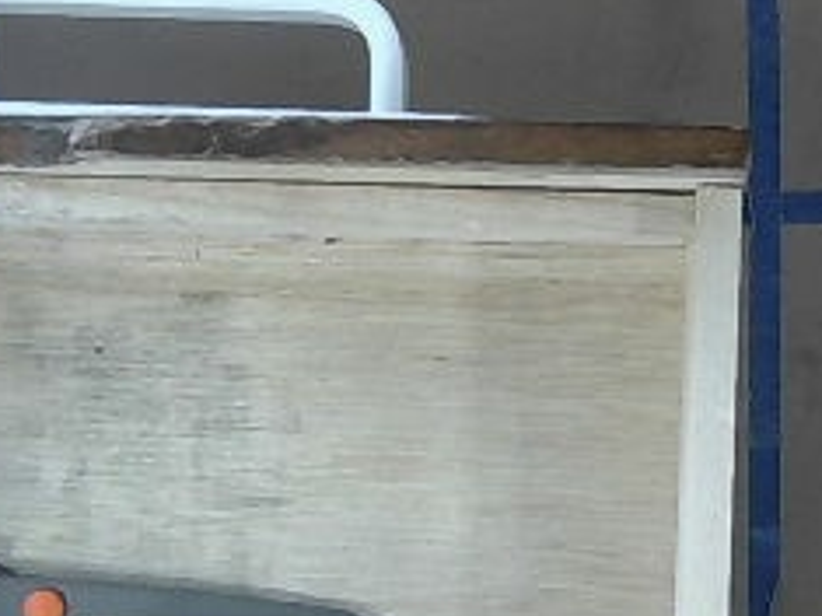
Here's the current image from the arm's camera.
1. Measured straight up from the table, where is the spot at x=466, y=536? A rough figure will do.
12 centimeters
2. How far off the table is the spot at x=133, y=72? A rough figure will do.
0 centimeters
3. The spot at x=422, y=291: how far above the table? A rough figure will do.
12 centimeters
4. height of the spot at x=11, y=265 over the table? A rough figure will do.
11 centimeters
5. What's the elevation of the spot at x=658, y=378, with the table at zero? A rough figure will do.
12 centimeters
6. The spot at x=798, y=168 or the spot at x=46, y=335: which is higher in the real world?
the spot at x=46, y=335
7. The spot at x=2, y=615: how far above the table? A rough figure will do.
13 centimeters
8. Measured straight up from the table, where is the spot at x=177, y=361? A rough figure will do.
11 centimeters
